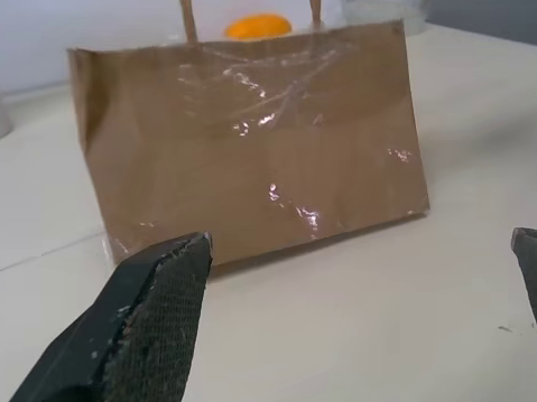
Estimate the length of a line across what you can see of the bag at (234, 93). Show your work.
Physical size ≈ 20.5 cm
Edge pixels: (77, 116), (407, 68)
Size in the image = √((407 − 77)² + (116 − 68)²) = 333 px
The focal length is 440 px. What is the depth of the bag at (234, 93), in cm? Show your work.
Distance from the camera = focal length × physical size / size in the image = 440 × 20.5 / 333 = 27.1 cm
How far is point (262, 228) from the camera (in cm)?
26.7
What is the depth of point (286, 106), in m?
0.279
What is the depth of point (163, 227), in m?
0.243
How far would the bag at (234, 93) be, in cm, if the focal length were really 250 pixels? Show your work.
Distance from the camera = focal length × physical size / size in the image = 250 × 20.5 / 333 = 15.4 cm
